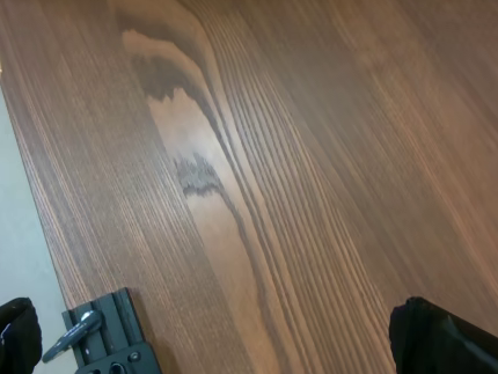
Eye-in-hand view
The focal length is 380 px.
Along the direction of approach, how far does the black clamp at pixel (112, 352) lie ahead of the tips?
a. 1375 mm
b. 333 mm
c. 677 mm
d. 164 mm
d
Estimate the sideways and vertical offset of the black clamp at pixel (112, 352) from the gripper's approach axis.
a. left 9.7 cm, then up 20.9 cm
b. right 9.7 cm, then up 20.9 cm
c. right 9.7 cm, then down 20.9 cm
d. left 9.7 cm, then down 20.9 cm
d
